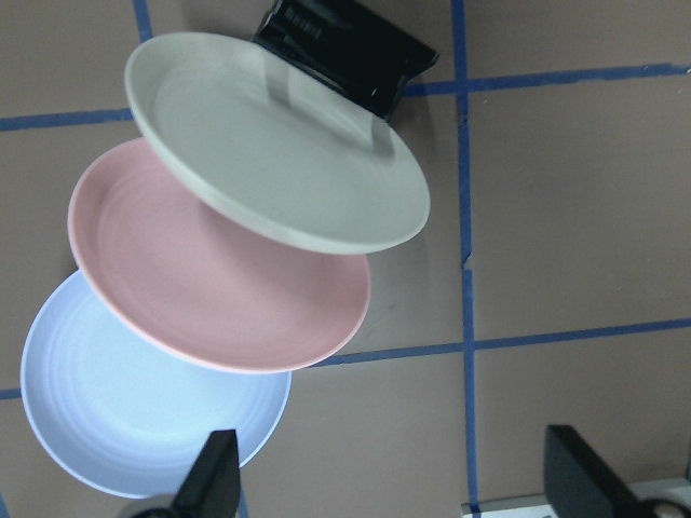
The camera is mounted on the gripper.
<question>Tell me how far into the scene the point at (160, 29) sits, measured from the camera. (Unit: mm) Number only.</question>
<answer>374</answer>
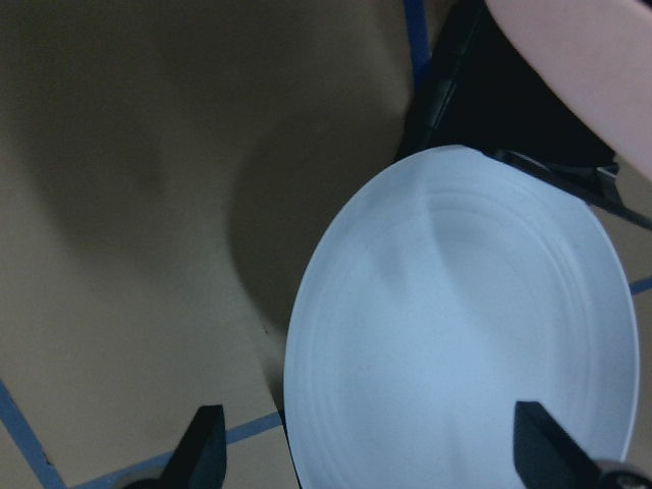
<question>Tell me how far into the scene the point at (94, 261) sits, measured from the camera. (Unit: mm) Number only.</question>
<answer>212</answer>
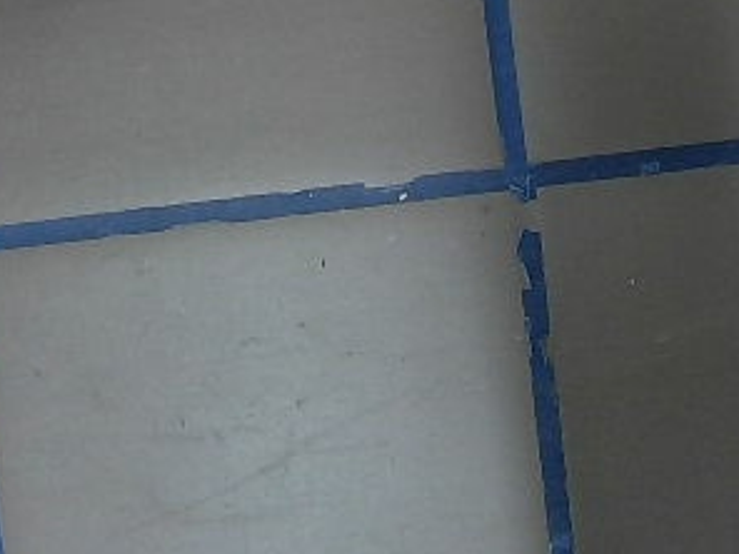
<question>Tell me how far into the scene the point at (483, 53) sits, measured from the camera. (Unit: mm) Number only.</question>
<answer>460</answer>
